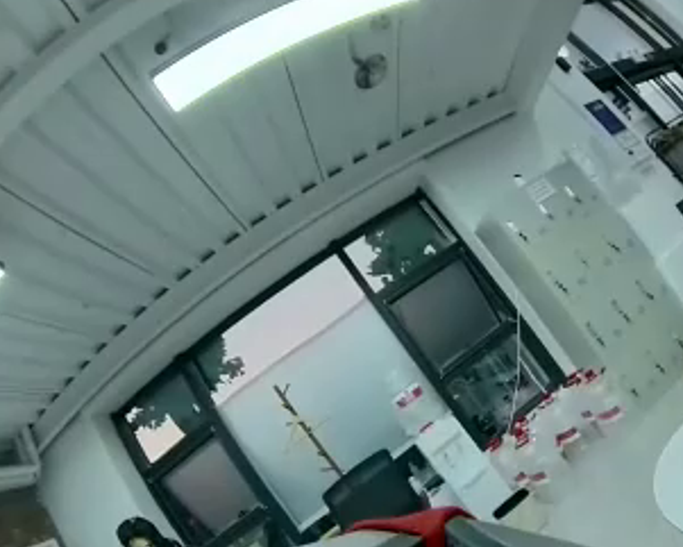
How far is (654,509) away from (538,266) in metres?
1.584

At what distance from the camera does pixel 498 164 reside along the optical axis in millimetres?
2830

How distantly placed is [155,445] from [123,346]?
3.078 ft

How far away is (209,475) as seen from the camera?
8.801 feet

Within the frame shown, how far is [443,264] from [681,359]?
202.7 centimetres

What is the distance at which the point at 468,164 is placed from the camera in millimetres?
2880

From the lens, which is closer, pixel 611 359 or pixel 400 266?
pixel 611 359

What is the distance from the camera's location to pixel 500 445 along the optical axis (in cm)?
183.8

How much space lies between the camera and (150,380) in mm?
3087

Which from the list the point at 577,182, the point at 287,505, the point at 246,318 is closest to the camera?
the point at 577,182

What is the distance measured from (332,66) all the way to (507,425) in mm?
2803

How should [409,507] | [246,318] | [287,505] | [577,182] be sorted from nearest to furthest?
[409,507] < [577,182] < [287,505] < [246,318]

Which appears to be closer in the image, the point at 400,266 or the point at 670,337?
the point at 670,337

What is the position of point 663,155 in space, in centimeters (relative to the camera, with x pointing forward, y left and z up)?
(263.3, -319.0, 147.8)

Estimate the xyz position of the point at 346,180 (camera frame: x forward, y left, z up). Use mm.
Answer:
(2887, -23, 751)

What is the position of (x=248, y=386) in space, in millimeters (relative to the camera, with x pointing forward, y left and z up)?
(2883, 816, -922)

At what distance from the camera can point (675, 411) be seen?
1275 millimetres

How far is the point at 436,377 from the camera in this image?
254.1 cm

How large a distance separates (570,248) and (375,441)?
2.065 metres

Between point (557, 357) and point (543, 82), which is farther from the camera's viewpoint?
point (543, 82)

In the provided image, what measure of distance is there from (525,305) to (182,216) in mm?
2525

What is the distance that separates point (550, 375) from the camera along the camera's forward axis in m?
2.453

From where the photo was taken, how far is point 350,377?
106.96 inches
